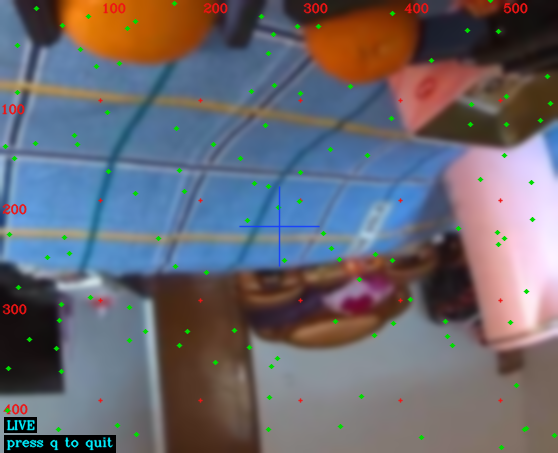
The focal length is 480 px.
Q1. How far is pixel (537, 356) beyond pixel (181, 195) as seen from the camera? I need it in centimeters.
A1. 352.7 cm

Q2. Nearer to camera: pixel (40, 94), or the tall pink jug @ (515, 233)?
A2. Pixel (40, 94)

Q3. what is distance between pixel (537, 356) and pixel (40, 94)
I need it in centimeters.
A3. 469.2 cm

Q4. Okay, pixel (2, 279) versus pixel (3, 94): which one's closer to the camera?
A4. Pixel (3, 94)

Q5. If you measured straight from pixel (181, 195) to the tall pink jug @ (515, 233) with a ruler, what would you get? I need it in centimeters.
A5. 34.4 cm

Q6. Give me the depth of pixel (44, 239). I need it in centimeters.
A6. 36.6 cm

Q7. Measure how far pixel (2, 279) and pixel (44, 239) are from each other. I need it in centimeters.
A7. 144.8 cm

